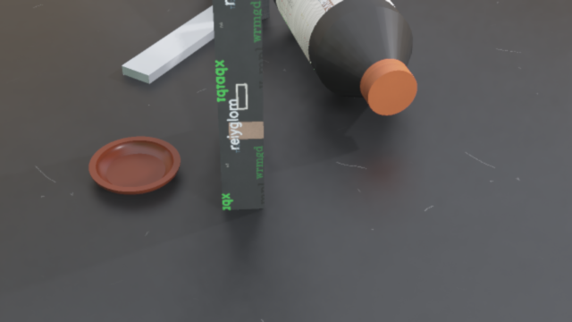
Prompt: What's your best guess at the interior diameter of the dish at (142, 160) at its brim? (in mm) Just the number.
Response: 43

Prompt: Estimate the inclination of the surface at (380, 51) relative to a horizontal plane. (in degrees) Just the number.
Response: 32

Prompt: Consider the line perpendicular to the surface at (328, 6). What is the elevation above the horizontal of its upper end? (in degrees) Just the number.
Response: 54

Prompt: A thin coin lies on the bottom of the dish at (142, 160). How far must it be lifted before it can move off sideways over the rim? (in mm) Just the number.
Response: 6

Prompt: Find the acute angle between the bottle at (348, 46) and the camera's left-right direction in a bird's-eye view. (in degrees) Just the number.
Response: 74

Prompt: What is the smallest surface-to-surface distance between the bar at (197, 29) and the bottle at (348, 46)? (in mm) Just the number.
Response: 30

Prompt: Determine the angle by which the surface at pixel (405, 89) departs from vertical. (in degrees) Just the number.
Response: 0

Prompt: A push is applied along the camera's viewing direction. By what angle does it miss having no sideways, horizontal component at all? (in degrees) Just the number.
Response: 53

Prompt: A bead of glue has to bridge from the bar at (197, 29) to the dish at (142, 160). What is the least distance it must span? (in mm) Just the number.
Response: 69

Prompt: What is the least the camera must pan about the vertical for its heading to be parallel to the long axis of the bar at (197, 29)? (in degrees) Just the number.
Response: 32

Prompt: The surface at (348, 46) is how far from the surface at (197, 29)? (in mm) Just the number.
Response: 141

